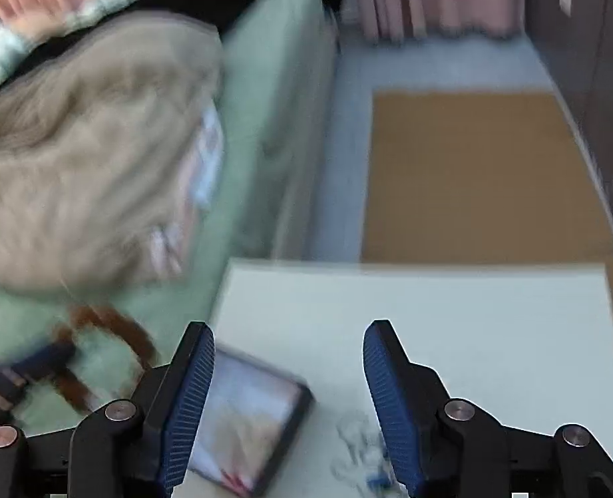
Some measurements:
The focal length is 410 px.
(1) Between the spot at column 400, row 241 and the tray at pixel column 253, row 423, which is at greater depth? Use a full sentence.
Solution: Between the spot at column 400, row 241 and the tray at pixel column 253, row 423, the one lying at greater depth is the spot at column 400, row 241.
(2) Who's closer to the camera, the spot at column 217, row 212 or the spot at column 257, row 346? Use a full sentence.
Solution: Of the spot at column 217, row 212 and the spot at column 257, row 346, the shallower in depth is the spot at column 257, row 346.
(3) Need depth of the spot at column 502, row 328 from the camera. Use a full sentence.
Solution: The distance from the camera to the spot at column 502, row 328 is 15 in.
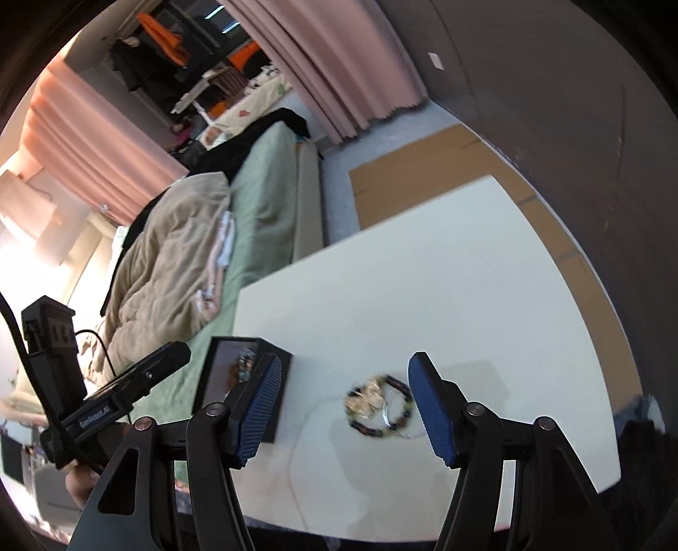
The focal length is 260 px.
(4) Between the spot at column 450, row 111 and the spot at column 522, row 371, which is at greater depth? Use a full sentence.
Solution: Between the spot at column 450, row 111 and the spot at column 522, row 371, the one lying at greater depth is the spot at column 450, row 111.
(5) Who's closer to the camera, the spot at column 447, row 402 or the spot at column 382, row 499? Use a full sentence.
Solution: Of the spot at column 447, row 402 and the spot at column 382, row 499, the shallower in depth is the spot at column 447, row 402.
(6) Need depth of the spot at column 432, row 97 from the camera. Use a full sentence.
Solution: The distance from the camera to the spot at column 432, row 97 is 49 in.
